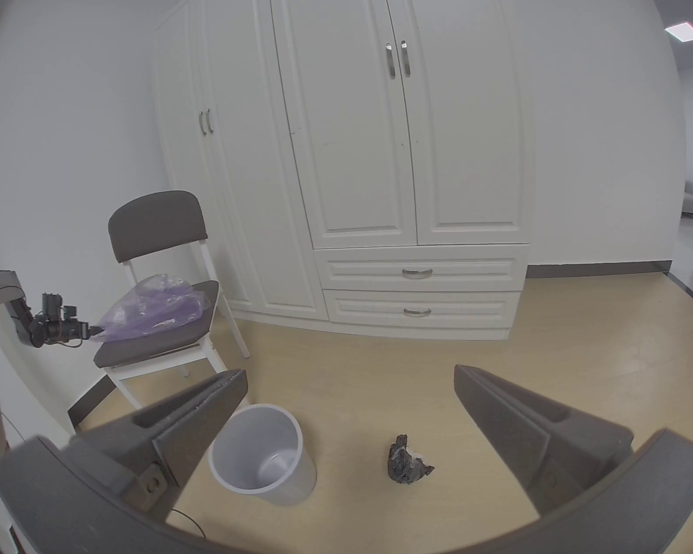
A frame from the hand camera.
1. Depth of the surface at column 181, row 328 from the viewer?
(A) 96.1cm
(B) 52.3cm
(B) 52.3cm
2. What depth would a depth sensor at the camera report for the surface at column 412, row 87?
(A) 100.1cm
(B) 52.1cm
(B) 52.1cm
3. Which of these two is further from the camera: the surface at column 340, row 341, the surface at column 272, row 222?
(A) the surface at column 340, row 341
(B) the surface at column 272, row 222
(A) the surface at column 340, row 341
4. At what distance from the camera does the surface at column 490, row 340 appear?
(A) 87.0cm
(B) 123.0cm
(A) 87.0cm
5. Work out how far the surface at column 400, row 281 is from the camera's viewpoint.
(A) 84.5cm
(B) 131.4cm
(A) 84.5cm
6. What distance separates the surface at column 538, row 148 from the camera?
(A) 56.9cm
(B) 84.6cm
(B) 84.6cm
